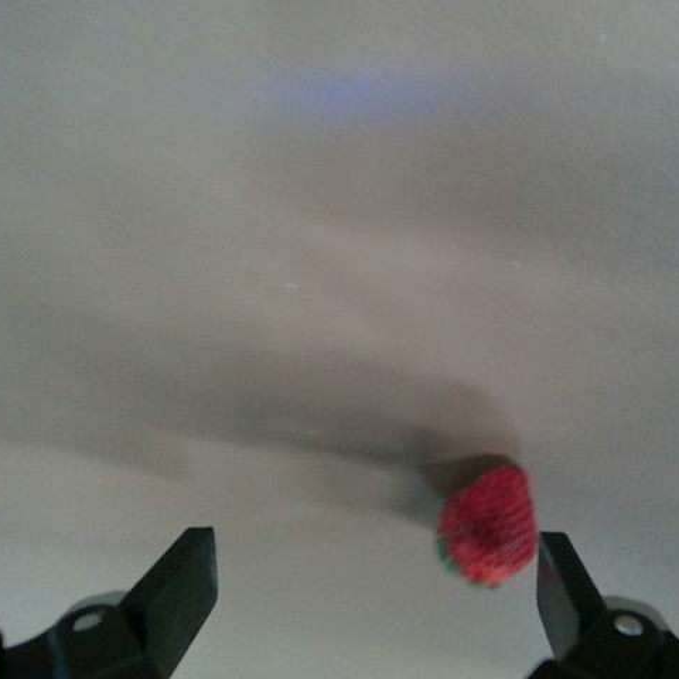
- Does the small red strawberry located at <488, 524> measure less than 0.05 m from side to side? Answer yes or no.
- Yes
